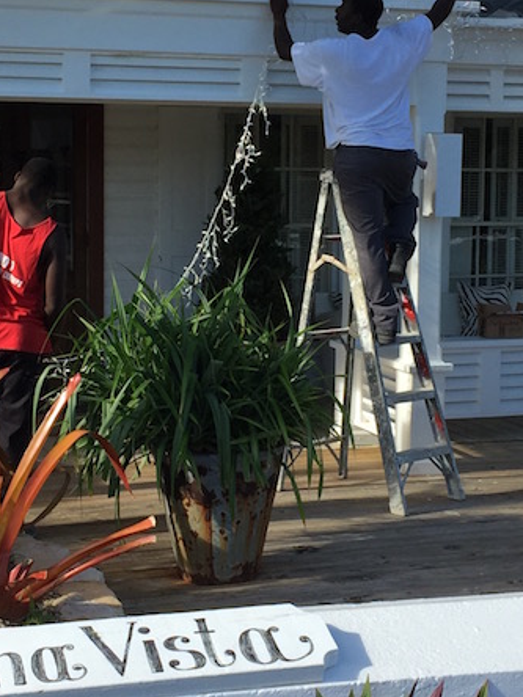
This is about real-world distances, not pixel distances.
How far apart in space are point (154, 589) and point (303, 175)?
5717 millimetres

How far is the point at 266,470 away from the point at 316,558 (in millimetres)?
811

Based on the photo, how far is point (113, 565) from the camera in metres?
6.68

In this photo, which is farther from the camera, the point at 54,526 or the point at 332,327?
the point at 332,327

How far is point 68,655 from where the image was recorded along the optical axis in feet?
10.2

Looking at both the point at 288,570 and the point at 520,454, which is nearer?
the point at 288,570

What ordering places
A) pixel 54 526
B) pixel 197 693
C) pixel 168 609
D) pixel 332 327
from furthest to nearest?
pixel 332 327, pixel 54 526, pixel 168 609, pixel 197 693

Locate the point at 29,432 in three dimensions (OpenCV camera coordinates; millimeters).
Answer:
(-1110, 401, 6960)

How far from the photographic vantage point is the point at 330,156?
11.0m

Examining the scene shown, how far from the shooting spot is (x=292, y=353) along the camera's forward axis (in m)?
6.23

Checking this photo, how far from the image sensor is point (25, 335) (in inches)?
264

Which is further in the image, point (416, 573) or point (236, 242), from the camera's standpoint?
point (236, 242)

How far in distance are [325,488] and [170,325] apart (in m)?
2.44

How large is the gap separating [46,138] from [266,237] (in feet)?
6.24

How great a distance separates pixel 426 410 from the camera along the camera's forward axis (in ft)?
29.5

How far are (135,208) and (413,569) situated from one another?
16.8ft

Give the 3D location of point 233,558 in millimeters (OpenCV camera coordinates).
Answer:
(-122, 905, 6327)

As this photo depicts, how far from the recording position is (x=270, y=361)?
6264 millimetres

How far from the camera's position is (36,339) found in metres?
6.75

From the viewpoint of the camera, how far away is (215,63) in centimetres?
832

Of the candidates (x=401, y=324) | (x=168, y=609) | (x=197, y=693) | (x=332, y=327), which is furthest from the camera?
(x=332, y=327)

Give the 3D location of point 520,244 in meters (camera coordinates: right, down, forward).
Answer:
(2.13, -0.86, 11.98)

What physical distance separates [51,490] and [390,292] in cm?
217
